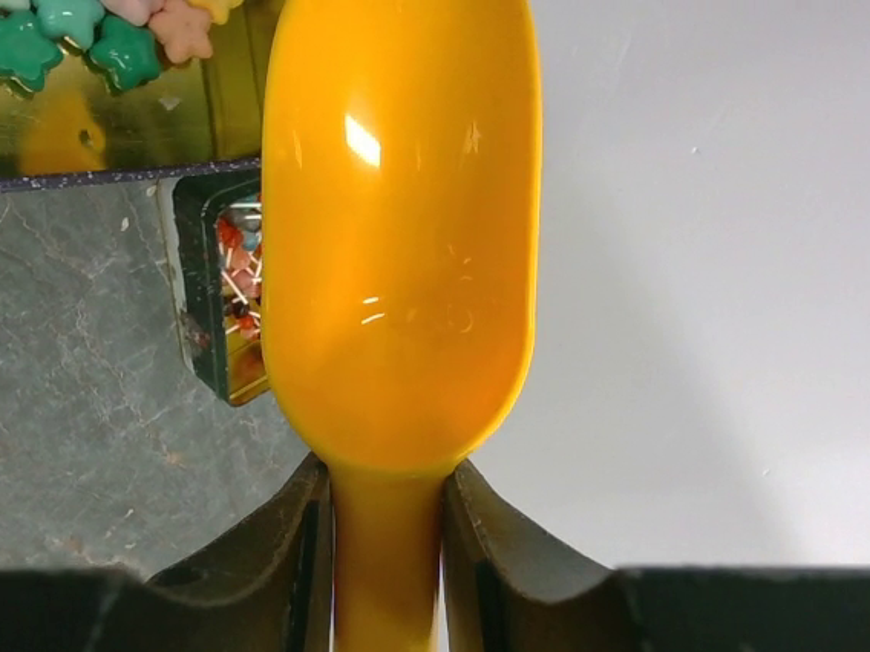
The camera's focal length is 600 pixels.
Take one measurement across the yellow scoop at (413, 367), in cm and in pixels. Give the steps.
Actual span ≈ 5.2 cm
Edge pixels: (267, 367), (527, 367)
Span in the image = 527 − 267 = 260 px
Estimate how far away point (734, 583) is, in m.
0.033
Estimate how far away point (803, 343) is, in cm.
49.6
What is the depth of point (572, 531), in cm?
75.6
